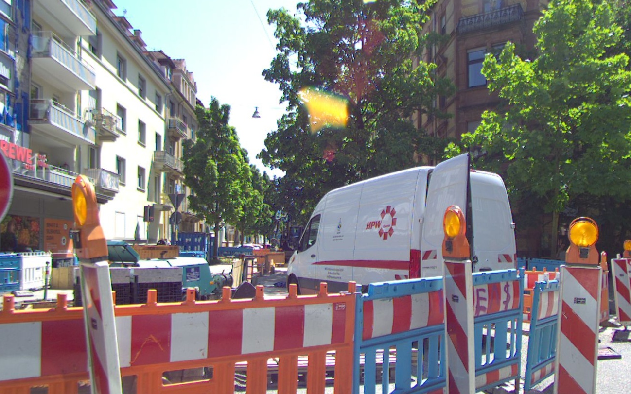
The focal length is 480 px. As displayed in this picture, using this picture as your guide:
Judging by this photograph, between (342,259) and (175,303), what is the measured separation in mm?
4390

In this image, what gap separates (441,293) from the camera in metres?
3.89

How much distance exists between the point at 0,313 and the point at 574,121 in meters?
16.8

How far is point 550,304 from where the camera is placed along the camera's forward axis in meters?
4.98

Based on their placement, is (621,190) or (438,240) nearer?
(438,240)

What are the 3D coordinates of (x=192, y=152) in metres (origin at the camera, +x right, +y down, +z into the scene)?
(-9.33, -3.21, 36.44)

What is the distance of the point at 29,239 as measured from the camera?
2255 mm

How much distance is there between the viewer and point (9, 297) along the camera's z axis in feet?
40.4

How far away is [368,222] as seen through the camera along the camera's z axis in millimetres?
8273

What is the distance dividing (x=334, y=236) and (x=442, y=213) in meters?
3.14

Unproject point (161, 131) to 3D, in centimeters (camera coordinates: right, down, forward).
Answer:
(-1336, -541, 4167)

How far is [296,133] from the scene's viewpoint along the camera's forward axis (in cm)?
2603

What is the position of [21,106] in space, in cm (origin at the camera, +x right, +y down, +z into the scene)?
(-1253, -368, 2035)

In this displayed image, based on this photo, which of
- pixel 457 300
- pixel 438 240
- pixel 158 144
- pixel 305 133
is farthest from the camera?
pixel 158 144

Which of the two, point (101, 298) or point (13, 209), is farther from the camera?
point (101, 298)

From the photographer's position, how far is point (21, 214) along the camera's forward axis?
220 cm

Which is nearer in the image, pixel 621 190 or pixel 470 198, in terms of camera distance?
pixel 470 198

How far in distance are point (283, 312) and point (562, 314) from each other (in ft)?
21.9

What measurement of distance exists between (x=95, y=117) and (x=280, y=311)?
22.2m

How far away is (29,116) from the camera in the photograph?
20.3 metres

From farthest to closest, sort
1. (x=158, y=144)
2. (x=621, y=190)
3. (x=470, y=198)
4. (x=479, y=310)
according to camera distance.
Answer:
(x=158, y=144)
(x=621, y=190)
(x=470, y=198)
(x=479, y=310)

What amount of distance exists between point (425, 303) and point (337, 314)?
6.35 m

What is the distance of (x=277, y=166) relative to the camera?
28671 millimetres
